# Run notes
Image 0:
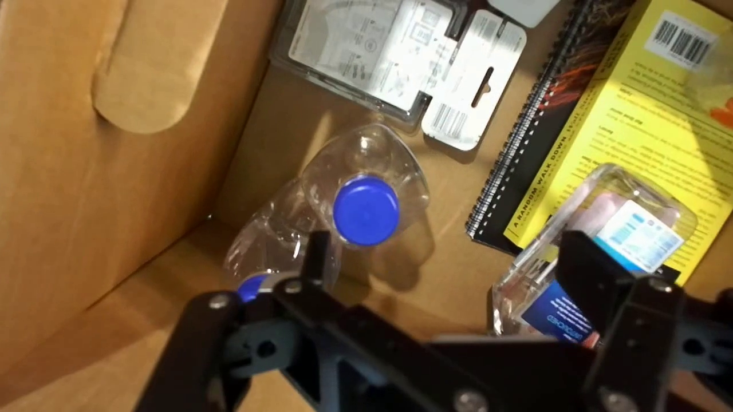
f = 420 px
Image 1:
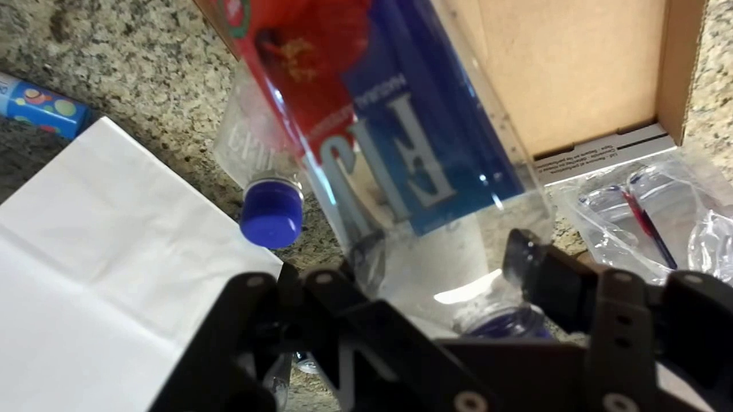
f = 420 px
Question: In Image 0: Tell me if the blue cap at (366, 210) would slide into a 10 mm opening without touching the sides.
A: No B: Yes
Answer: A

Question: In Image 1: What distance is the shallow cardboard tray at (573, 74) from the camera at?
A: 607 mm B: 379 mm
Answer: B

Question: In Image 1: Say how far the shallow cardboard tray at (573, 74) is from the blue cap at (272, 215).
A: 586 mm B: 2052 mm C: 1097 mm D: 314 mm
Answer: D

